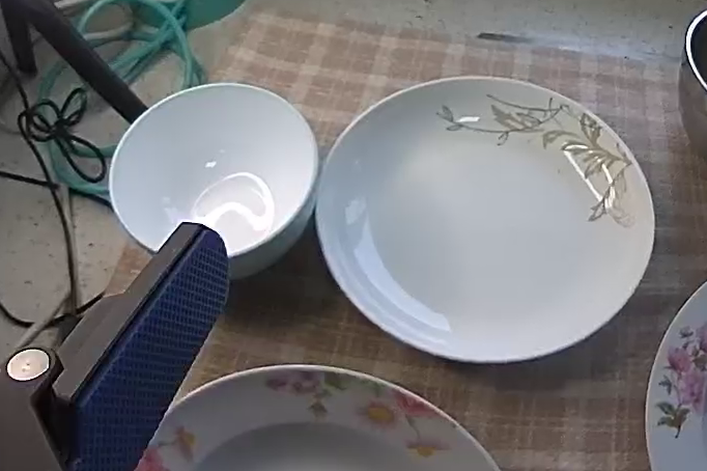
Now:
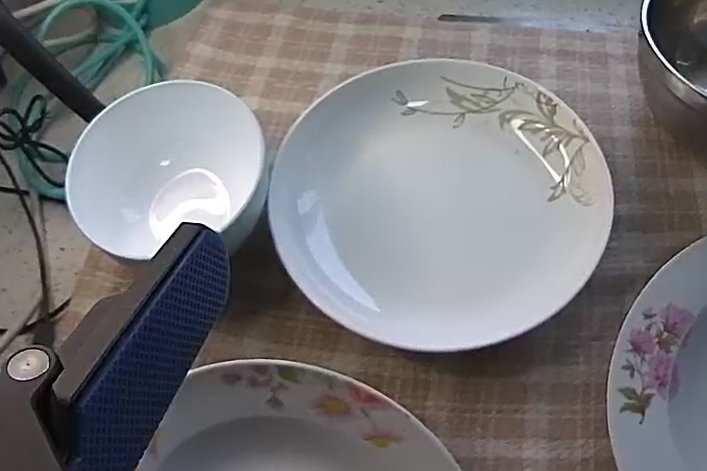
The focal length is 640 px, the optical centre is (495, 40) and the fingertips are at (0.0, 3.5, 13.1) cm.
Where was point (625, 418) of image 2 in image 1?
[662, 431]
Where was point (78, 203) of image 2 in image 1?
[121, 200]
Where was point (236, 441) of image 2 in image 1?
[277, 445]
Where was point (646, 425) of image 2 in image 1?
[681, 440]
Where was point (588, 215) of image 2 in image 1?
[627, 236]
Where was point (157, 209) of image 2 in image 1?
[198, 209]
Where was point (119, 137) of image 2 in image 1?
[165, 135]
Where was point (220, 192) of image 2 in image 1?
[265, 197]
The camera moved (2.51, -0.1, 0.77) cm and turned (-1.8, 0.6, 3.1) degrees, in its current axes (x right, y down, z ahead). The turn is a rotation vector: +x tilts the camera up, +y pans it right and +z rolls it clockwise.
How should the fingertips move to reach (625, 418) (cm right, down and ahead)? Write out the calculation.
Same point in image 1: (662, 431)
Lens distortion: too large to triangulate
Depth ≈ 24.0 cm
Right of the camera ≈ 5.7 cm
Down from the camera ≈ 16.5 cm
Offset = (right, down, depth) - fingertips = (5.7, 16.5, 24.0) - (0.0, 3.5, 13.1) = (5.7, 13.0, 10.9) cm
Is that point where the fingertips would close? no
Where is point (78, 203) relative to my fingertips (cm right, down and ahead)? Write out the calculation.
Same point in image 1: (121, 200)
Lens distortion: too large to triangulate
Depth ≈ 25.9 cm
Right of the camera ≈ -20.6 cm
Down from the camera ≈ 8.0 cm
Offset = (right, down, depth) - fingertips = (-20.6, 8.0, 25.9) - (0.0, 3.5, 13.1) = (-20.6, 4.5, 12.8) cm
Is that point where the fingertips would close? no
